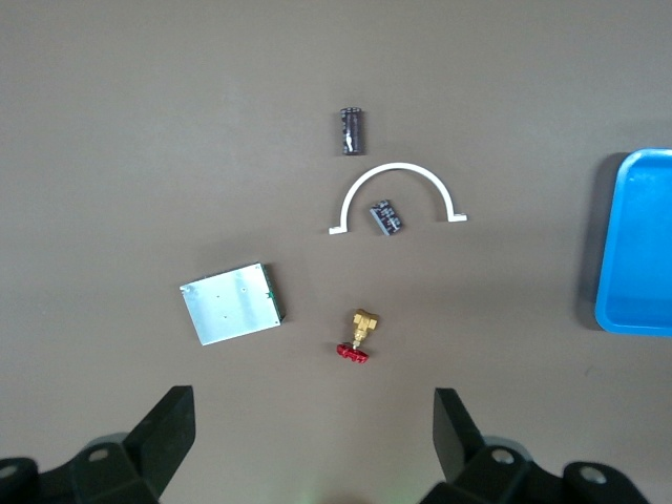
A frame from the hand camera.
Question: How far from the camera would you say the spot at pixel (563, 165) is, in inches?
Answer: 22.9

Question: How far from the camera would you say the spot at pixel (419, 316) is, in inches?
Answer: 24.9

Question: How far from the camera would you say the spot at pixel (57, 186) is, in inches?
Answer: 24.7

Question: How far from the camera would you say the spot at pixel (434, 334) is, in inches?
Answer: 25.1

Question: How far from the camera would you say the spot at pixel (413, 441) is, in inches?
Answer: 26.4

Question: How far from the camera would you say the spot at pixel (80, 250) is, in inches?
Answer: 25.3

